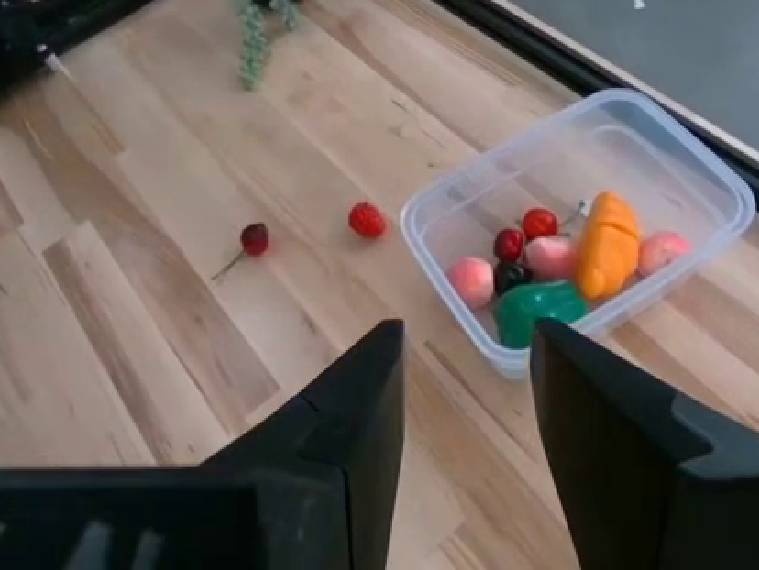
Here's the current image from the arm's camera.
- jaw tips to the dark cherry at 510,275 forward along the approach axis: 0.258 m
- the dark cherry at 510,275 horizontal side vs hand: Right
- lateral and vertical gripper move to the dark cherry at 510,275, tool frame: Right: 0.048 m; down: 0.101 m
